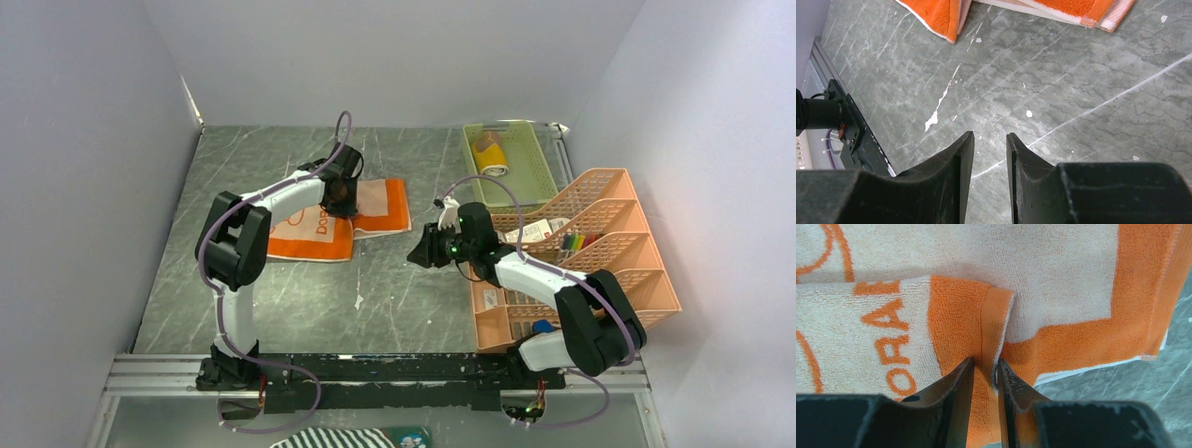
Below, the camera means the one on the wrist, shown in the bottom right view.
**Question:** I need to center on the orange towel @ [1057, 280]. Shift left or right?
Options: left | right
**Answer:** right

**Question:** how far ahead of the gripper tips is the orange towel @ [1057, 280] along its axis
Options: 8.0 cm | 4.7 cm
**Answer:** 4.7 cm

